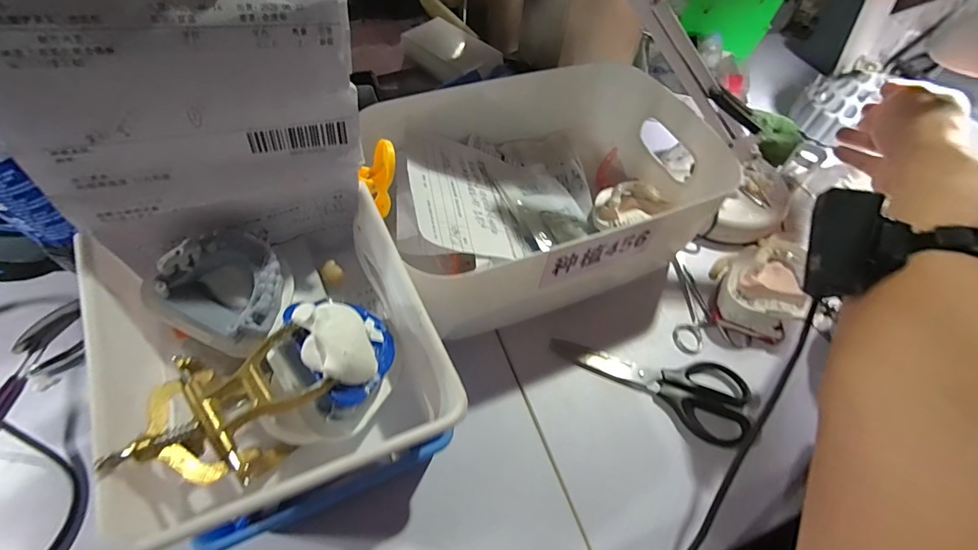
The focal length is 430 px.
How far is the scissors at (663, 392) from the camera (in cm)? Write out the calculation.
Opposite edges: (554, 338), (736, 447)
Actual span across the view ≈ 18.2 cm
Apparent span = sqrt((736 - 554)^2 + (447 - 338)^2) = 212 px
Distance = focal length * actual span / apparent span = 430 * 18.2 / 212 = 36.9 cm
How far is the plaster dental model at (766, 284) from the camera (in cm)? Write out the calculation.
Opposite edges: (772, 237), (772, 344)
Actual span across the view ≈ 9.8 cm
Apparent span = 344 - 237 = 107 px
Distance = focal length * actual span / apparent span = 430 * 9.8 / 107 = 39.4 cm
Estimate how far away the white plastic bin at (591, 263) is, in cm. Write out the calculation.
Opposite edges: (402, 259), (731, 149)
Actual span across the view ≈ 32.9 cm
Apparent span = sqrt((731 - 402)^2 + (259 - 149)^2) = 347 px
Distance = focal length * actual span / apparent span = 430 * 32.9 / 347 = 40.8 cm
